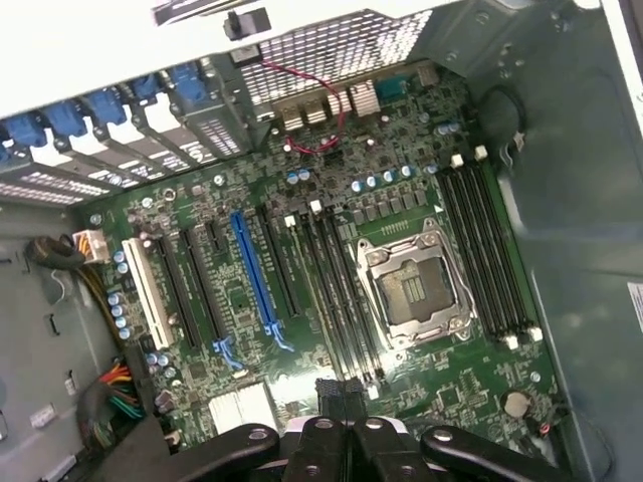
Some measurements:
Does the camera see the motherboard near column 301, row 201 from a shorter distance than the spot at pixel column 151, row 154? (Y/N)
N.
